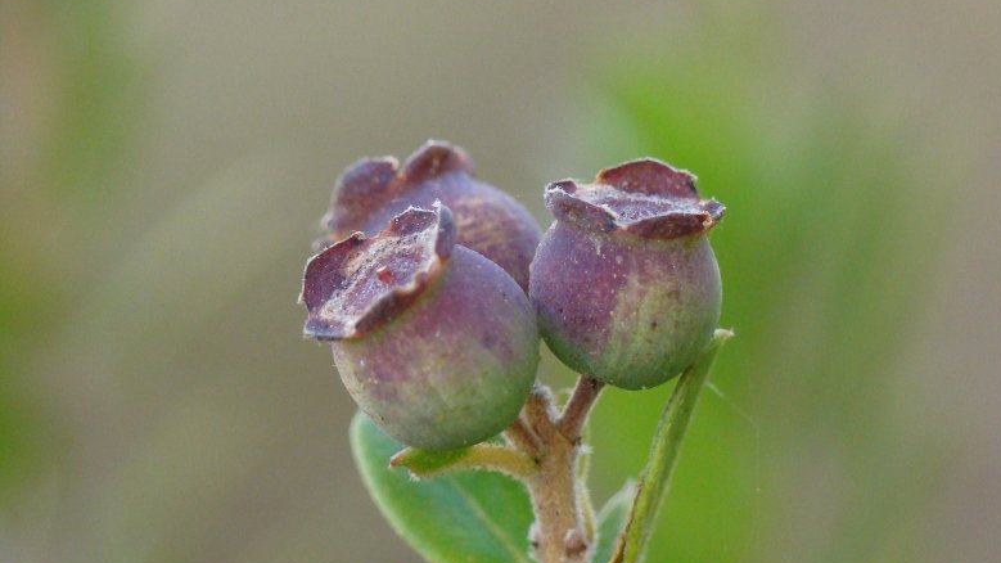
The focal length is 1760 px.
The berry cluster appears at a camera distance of 2.4 inches.
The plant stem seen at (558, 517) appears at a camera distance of 2.7 inches.
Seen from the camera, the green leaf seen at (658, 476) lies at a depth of 2.6 inches.
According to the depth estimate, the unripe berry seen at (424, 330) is 2.4 inches from the camera.
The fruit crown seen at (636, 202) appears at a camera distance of 2.6 inches.
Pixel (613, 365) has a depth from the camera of 2.5 inches.
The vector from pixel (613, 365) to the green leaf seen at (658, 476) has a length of 0.2 inches.
